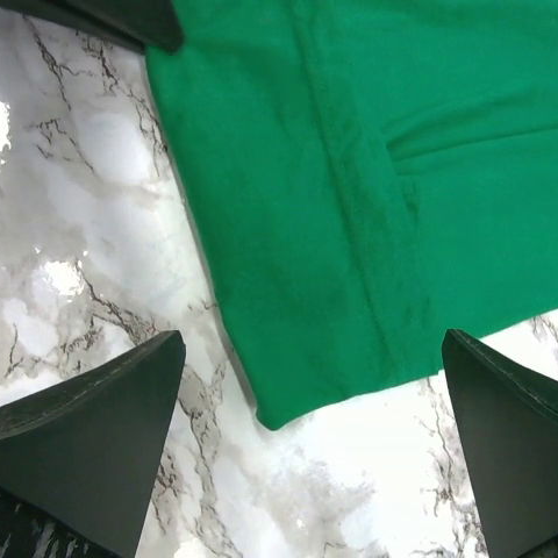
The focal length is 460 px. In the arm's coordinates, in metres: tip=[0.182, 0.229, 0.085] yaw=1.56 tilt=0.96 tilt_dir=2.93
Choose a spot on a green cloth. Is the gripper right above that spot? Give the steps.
Green cloth: at (405, 171)
Spot straight below the gripper: (281, 332)
Offset right in the image ~ 0.061 m
Offset up in the image ~ 0.077 m
Image right, in the arm's axes = (cos(yaw), sin(yaw)) = (cos(1.56), sin(1.56)) = (0.011, 1.000)
Image up, in the arm's axes = (-sin(yaw), cos(yaw)) = (-1.000, 0.011)
Move = offset right * image right + offset up * image up = 0.061 * (0.011, 1.000) + 0.077 * (-1.000, 0.011) = (-0.076, 0.062) m
New position = tip + move = (0.182, 0.229) + (-0.076, 0.062) = (0.106, 0.291) m
Length of the move = sqrt((-0.076)**2 + 0.062**2) = 0.098 m
Lined up (within 0.02 m)? 0.098 >= 0.02, so no
